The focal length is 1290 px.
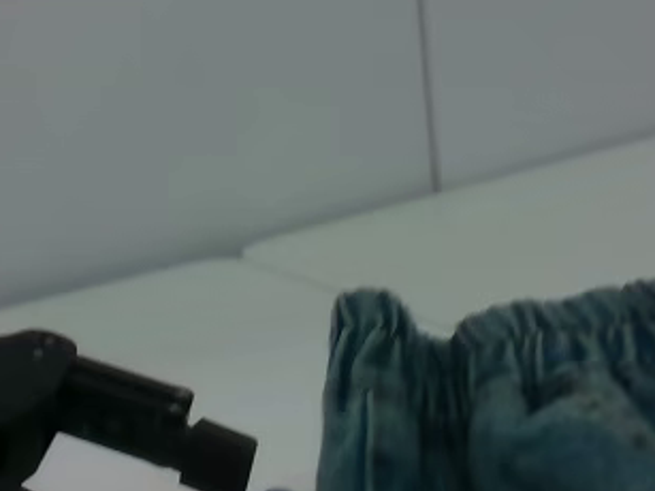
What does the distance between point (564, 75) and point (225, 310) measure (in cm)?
41.5

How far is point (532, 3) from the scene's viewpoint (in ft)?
3.379

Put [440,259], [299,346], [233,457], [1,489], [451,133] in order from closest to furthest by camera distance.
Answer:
[1,489] < [233,457] < [299,346] < [440,259] < [451,133]

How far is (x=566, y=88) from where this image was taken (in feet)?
3.498

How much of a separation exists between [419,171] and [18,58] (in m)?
0.334

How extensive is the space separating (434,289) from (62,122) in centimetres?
27.2

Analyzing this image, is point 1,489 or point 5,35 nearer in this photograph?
point 1,489

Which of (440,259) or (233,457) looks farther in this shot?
(440,259)

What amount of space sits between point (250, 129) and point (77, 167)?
13.3 cm

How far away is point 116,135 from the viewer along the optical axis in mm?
871

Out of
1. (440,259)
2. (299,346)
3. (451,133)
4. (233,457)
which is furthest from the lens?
(451,133)

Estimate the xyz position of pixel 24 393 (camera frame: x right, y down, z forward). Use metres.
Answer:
(-0.088, 0.043, 0.374)

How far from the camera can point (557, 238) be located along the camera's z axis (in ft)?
2.833

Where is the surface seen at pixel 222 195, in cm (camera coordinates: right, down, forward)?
(-7.5, -3.6, 92.3)

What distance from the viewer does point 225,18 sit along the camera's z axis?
89.4cm

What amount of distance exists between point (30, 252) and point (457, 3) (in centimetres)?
37.9

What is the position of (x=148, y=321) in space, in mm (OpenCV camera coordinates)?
(-108, 46, 778)

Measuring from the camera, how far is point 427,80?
0.995 m

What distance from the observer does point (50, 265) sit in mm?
867

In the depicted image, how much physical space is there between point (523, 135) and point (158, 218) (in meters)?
0.324

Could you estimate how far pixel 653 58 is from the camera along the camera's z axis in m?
1.109

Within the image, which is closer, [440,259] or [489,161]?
[440,259]

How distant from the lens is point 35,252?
2.821 ft
